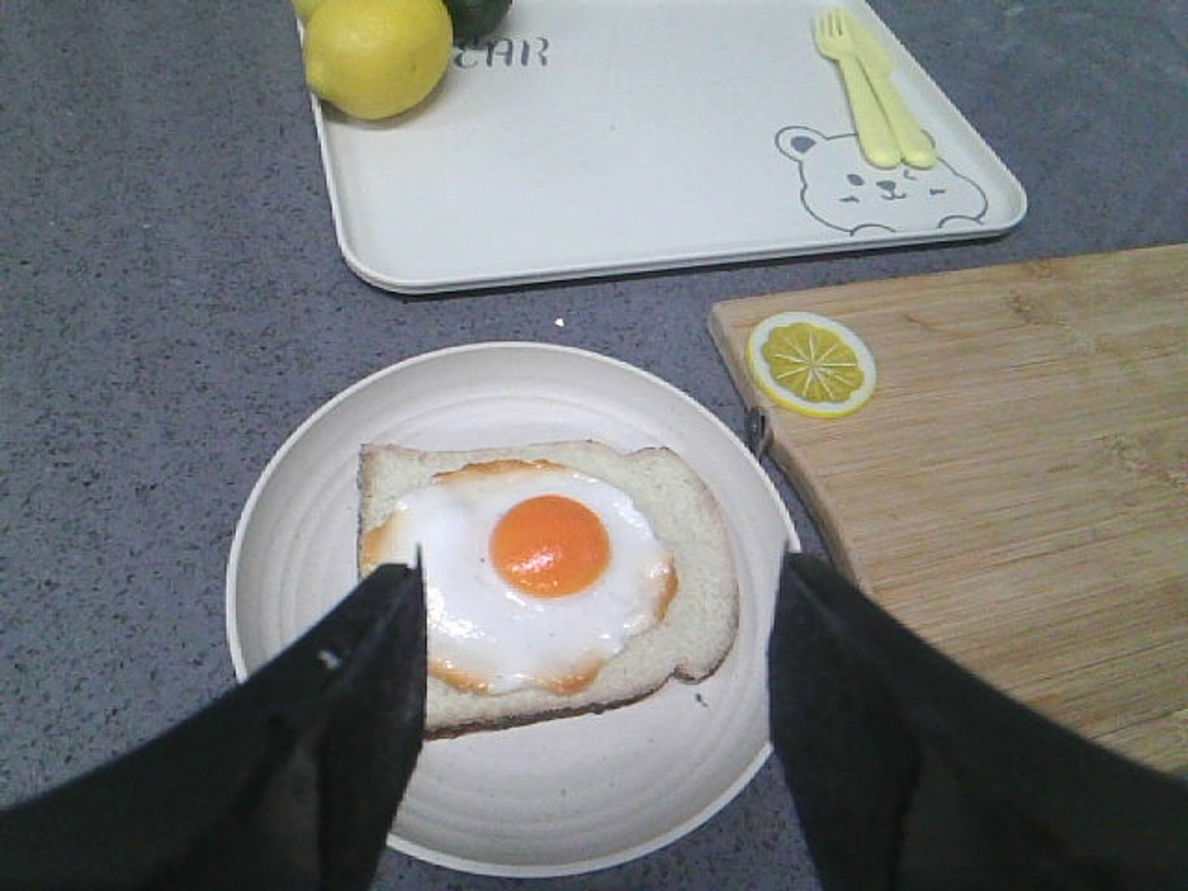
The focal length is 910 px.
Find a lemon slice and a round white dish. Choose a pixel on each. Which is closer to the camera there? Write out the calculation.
Lemon slice: pixel (810, 362), depth: about 39.8 cm
Round white dish: pixel (567, 797), depth: about 29.0 cm
Comparison: 29.0 < 39.8
Closer to the camera: round white dish
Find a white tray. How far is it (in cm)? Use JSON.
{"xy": [607, 134], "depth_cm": 50.7}
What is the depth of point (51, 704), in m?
0.29
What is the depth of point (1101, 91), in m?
0.63
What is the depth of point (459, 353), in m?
0.37
